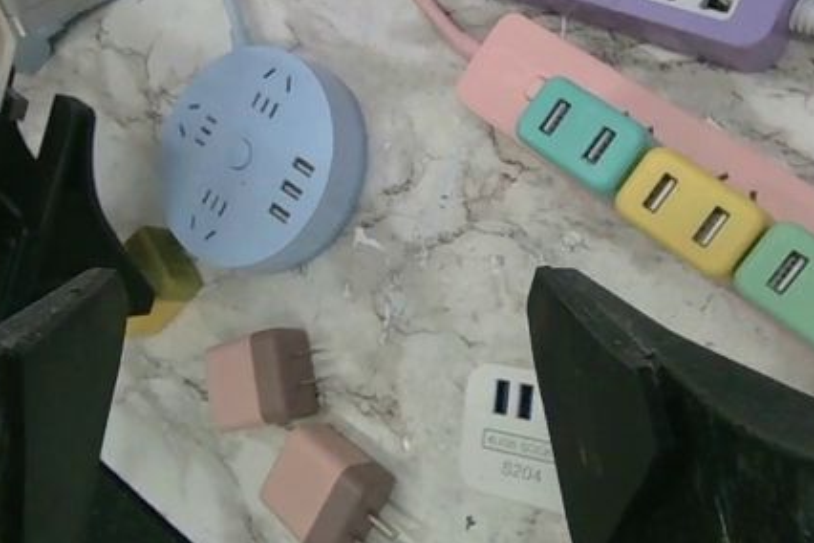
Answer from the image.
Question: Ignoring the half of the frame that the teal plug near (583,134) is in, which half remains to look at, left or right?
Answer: left

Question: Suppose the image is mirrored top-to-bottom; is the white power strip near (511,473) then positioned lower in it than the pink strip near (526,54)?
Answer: no

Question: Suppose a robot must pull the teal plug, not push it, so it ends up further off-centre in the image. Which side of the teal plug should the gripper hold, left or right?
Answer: right

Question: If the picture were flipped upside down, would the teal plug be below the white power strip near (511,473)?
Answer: yes

